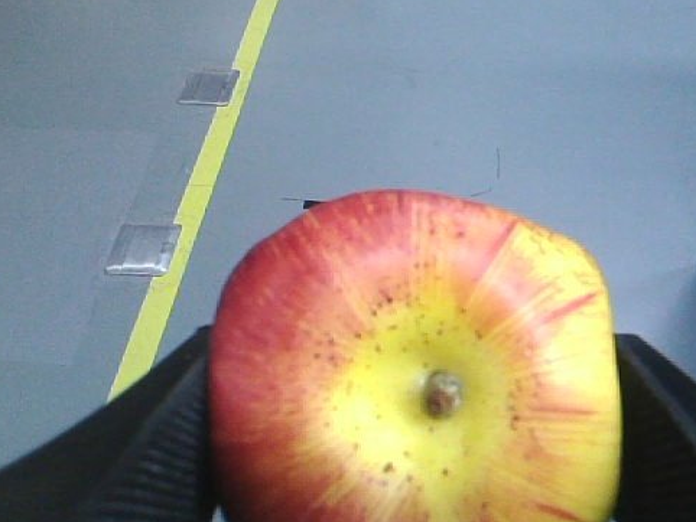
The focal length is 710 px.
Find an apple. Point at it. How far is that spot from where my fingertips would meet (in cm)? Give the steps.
Where the fingertips would meet: at (423, 382), depth ≈ 12.0 cm
Apple: at (416, 392), depth ≈ 11.3 cm
Forward = object depth - fingertip depth = 11.3 - 12.0 = -0.7 cm
Right of the fingertips ≈ -0.1 cm
Down from the fingertips ≈ 0.0 cm
Straight-line distance = √(forward² + right² + down²) = √((-0.7)² + (-0.1)² + 0.0²) = 0.7 cm
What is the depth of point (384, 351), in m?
0.112
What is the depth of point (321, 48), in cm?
169.4
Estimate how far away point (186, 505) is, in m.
0.107
